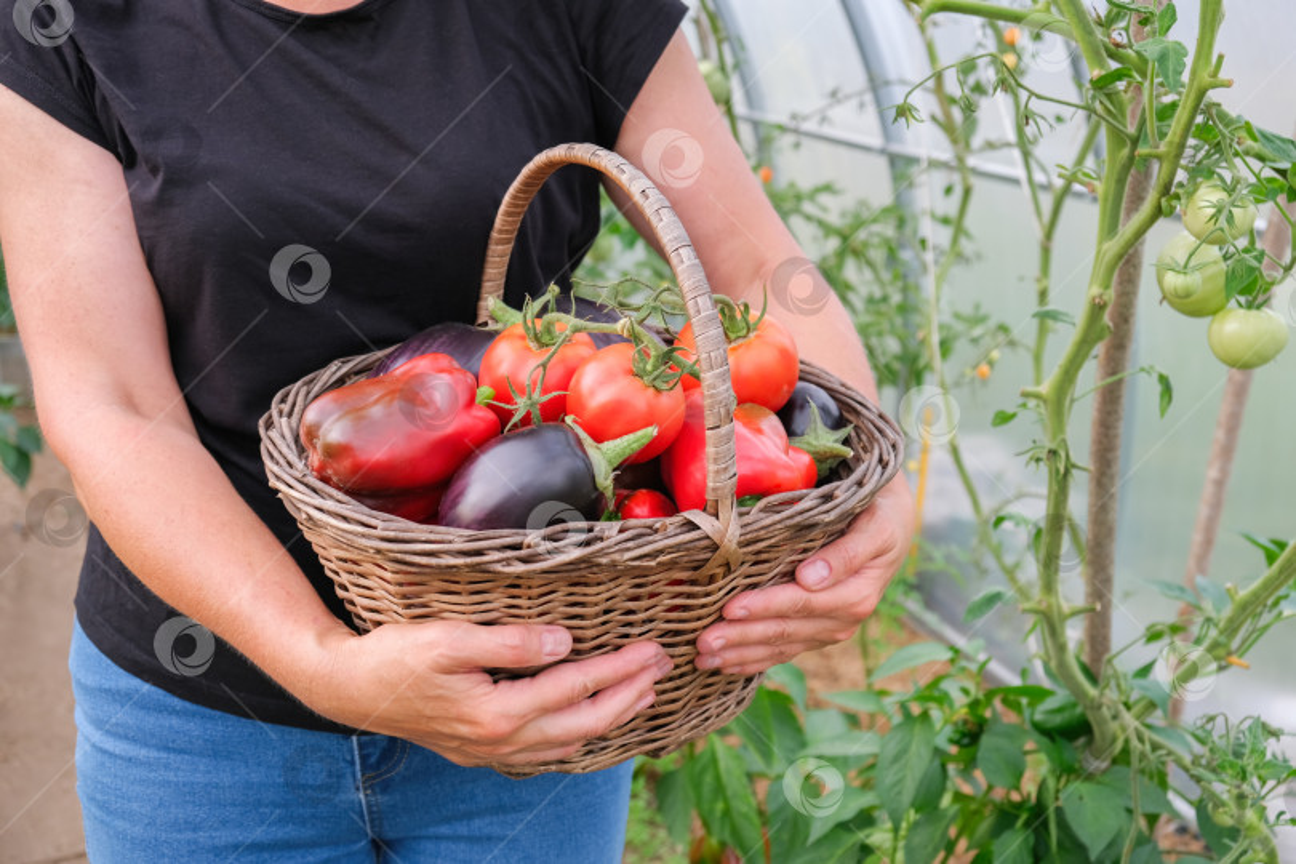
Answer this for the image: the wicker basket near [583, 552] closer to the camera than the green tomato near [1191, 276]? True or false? True.
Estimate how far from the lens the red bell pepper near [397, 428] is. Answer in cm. Around 106.6 cm.
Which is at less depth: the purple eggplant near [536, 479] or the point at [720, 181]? The purple eggplant near [536, 479].
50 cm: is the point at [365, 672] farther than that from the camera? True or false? True.
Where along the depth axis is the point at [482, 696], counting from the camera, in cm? Around 101.0 cm.
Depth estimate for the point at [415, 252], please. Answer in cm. Around 120.9 cm.
